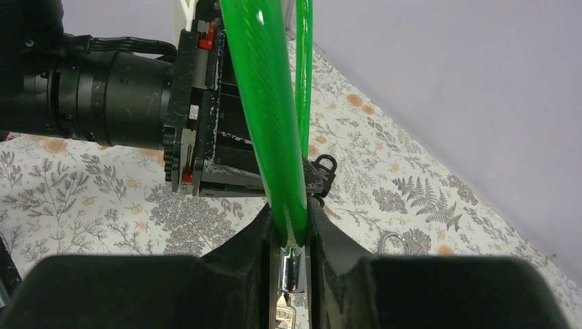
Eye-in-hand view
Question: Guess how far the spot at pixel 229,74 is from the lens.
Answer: ~19.3 centimeters

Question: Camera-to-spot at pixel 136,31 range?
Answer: ~56.6 centimeters

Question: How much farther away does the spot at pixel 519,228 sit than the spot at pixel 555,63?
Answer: ~15.7 centimeters

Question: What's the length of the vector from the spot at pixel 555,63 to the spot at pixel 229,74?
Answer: ~52.1 centimeters

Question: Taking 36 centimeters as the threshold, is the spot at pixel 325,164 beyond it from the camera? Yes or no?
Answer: yes

